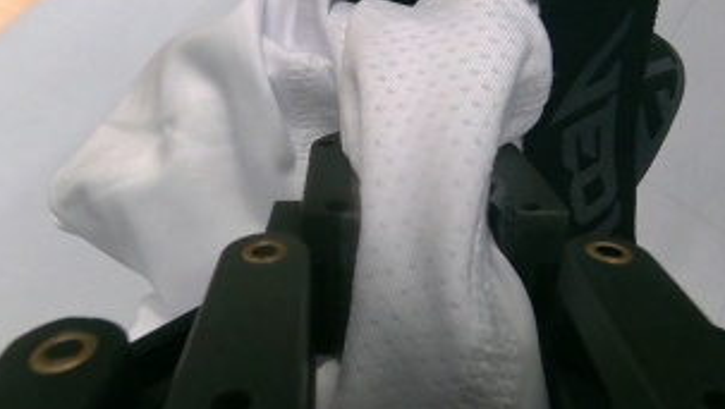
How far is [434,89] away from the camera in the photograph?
0.09 m

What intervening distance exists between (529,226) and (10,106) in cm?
28.0

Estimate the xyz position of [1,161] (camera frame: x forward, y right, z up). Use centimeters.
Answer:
(25.6, -17.6, 2.1)

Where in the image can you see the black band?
(599, 82)

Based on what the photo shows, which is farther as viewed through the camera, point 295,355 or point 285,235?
point 285,235

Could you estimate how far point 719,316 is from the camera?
25.7 cm

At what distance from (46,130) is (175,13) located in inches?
3.70

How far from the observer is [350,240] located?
0.08 metres

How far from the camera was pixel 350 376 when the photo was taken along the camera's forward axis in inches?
3.14

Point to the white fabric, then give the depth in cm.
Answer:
(439, 106), 8.6 cm

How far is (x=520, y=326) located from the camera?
77 mm

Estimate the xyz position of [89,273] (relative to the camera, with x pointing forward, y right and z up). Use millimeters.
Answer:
(240, -126, -32)

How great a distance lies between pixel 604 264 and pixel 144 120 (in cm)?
10.2

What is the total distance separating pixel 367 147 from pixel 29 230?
223 millimetres

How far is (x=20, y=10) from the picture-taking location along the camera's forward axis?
11.56 inches

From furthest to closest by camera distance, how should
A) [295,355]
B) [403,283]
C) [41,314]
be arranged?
[41,314] → [403,283] → [295,355]

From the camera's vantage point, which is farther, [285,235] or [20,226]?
[20,226]

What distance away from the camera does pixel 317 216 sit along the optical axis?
0.08 meters

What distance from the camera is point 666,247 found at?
268 mm
